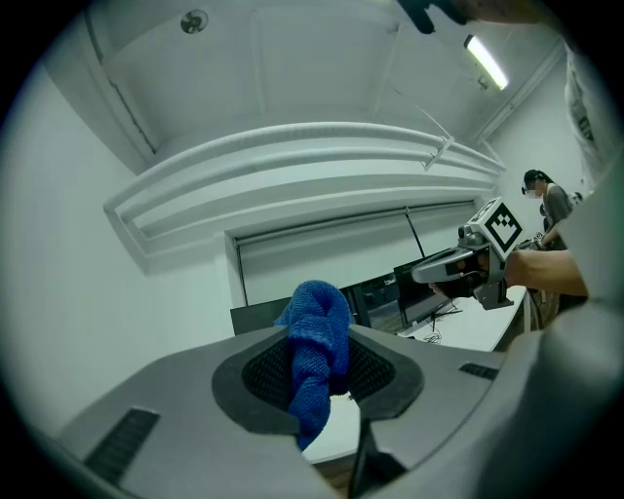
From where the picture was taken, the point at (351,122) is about 27.7 in away.
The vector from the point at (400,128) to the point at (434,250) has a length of 52.1 in.
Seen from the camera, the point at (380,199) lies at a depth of 48.5 in.
